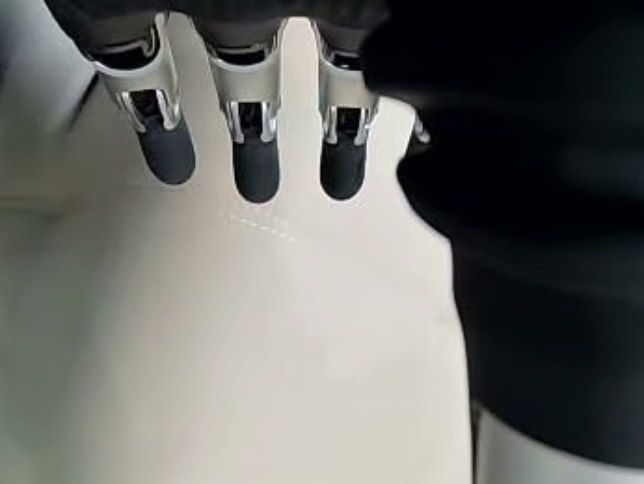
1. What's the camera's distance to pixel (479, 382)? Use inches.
Close to 3.0 in.
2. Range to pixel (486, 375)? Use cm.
Around 7.4 cm.
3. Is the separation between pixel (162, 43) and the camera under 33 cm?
Yes
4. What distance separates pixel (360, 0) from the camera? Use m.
Maybe 0.082 m.
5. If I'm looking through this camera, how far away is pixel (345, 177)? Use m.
Depth: 0.201 m.
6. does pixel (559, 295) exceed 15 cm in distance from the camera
No
